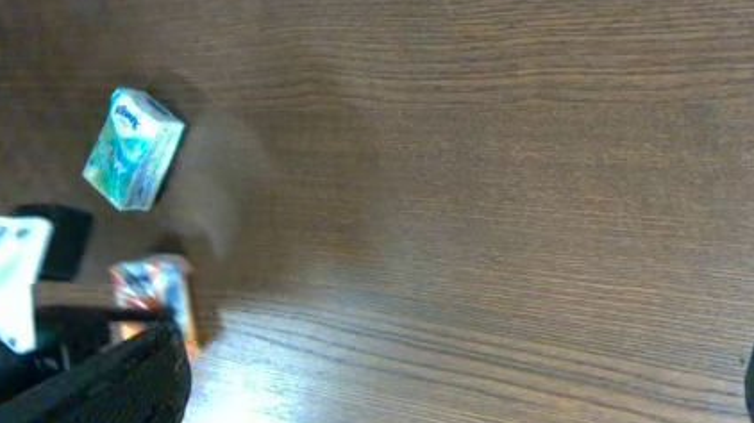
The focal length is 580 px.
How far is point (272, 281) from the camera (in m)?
0.395
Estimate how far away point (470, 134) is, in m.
0.341
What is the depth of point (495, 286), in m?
0.335
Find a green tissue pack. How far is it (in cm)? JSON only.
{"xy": [125, 168], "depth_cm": 40.7}
